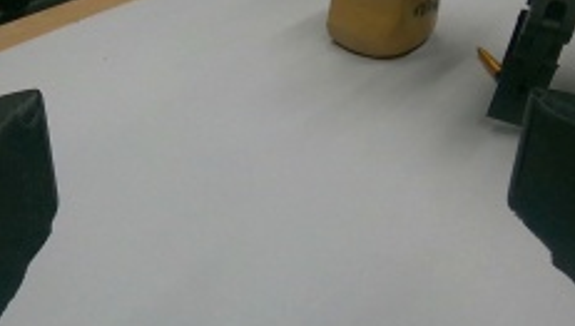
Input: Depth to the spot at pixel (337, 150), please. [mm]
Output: 303 millimeters.
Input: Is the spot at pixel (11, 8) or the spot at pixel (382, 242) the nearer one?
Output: The spot at pixel (382, 242).
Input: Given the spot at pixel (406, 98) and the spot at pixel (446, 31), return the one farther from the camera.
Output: The spot at pixel (446, 31).
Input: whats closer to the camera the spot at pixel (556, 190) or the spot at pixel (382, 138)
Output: The spot at pixel (556, 190).
